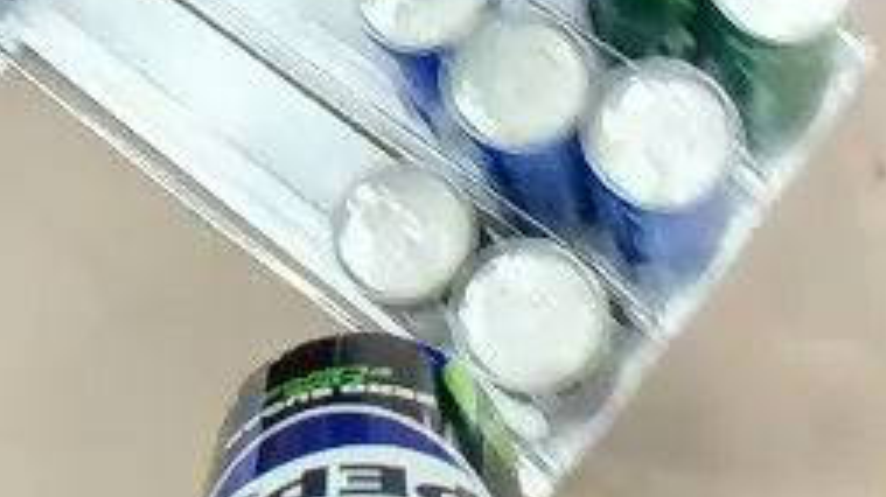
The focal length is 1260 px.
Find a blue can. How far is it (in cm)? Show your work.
Position in the image: (660, 141)
Edges: (590, 171), (737, 171)
Size in pixels = 737 - 590 = 147 px
Real size ≈ 4.9 cm
Depth = focal length * real size / size in pixels = 1260 * 4.9 / 147 = 42.0 cm
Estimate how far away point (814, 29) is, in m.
0.41
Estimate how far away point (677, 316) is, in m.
0.53
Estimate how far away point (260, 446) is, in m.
0.16
